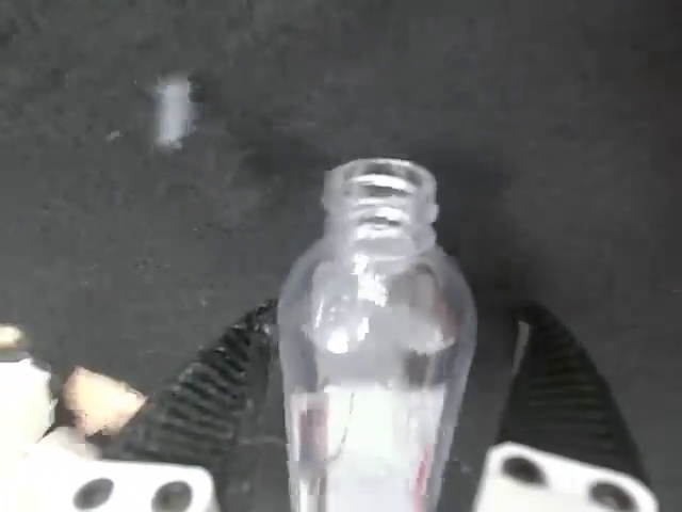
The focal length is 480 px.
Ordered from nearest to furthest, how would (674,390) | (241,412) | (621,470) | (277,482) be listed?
(621,470), (241,412), (674,390), (277,482)

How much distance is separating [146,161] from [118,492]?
0.074 metres

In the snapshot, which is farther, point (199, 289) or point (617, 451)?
point (199, 289)

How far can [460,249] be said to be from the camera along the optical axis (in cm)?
11.5

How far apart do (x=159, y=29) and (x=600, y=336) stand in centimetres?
12.6

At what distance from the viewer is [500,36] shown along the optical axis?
9.2 centimetres

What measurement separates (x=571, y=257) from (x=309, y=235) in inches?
2.45

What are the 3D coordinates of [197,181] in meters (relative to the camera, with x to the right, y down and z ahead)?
(-0.033, -0.017, 0.119)

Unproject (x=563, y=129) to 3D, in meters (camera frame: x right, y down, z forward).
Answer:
(0.047, -0.025, 0.099)

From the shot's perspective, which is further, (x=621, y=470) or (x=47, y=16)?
(x=47, y=16)

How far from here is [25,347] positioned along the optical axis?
0.162m

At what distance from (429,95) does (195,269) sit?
76 millimetres

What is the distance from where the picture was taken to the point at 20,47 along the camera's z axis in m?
0.107

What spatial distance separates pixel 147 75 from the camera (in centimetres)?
10.7

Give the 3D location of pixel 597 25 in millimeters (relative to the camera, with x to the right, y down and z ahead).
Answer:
(48, -41, 88)

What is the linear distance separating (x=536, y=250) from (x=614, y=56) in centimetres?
4.3

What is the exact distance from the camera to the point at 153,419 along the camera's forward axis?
0.091 m

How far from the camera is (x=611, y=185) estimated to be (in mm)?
103

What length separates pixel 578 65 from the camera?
0.303 ft

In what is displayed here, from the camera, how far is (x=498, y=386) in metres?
0.138

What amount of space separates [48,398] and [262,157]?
0.129 meters

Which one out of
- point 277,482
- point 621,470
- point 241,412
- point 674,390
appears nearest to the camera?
point 621,470

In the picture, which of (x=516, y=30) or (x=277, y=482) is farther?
(x=277, y=482)
